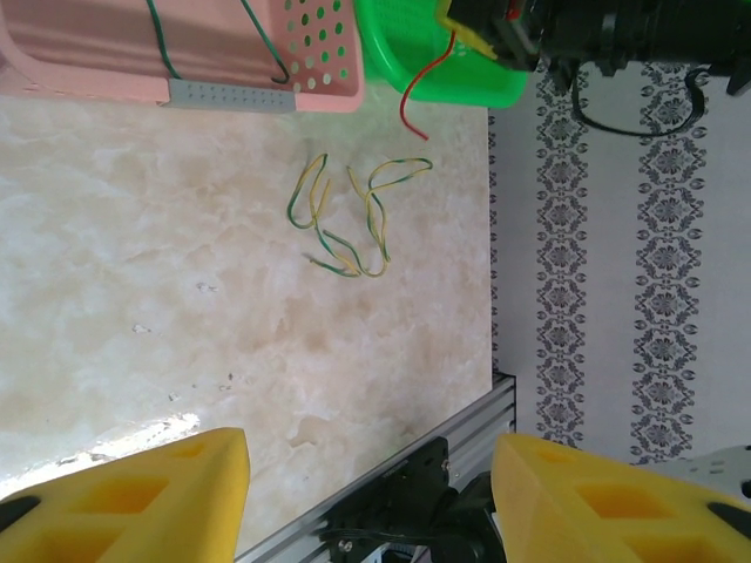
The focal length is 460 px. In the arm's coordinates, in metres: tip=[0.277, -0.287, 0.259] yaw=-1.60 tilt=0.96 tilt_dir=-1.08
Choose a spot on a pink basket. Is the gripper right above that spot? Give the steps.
Pink basket: pixel (129, 80)
Where the gripper would land: (23, 335)
Error right in the picture ≈ 0.021 m
Error up in the picture ≈ 0.121 m
Picture right, in the arm's axes = (cos(yaw), sin(yaw)) = (cos(-1.60), sin(-1.60)) = (-0.029, -1.000)
Picture up, in the arm's axes = (-sin(yaw), cos(yaw)) = (1.000, -0.029)
Move = error right × picture right + error up × picture up = 0.021 × (-0.029, -1.000) + 0.121 × (1.000, -0.029) = (0.120, -0.025) m
Goal = tip + move = (0.277, -0.287) + (0.120, -0.025) = (0.397, -0.312) m
Distance to move = √(0.120² + (-0.025)²) = 0.123 m
Lined up (within 0.02 m)? 0.123 ≥ 0.02, so no
